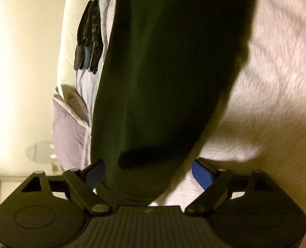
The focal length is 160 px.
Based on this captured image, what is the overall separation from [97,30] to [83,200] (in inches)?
25.71

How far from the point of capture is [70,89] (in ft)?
3.293

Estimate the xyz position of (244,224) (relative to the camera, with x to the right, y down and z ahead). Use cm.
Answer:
(3.6, 3.9, 4.8)

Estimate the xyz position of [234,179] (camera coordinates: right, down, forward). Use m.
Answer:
(0.045, 0.031, 0.080)

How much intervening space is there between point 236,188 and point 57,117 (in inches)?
39.58

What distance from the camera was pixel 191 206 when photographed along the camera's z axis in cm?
6.4

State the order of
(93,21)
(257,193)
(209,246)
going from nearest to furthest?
1. (209,246)
2. (257,193)
3. (93,21)

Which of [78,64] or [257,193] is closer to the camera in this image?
[257,193]

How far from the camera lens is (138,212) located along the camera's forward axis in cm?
6.2

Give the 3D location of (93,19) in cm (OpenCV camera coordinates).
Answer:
(-24.3, -43.6, 54.8)

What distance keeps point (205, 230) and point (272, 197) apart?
1.59 inches

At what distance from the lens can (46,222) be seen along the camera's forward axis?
0.151ft

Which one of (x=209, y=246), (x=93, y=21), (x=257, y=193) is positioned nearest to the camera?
(x=209, y=246)

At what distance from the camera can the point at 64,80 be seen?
99.2 centimetres

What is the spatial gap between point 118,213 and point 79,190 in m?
0.027

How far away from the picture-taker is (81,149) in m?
0.844

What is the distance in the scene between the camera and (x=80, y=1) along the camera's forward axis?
0.700 metres

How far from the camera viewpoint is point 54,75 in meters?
1.023

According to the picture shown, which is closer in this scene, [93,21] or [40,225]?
[40,225]

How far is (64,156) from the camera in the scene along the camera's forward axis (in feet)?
2.960

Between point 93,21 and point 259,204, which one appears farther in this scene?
point 93,21
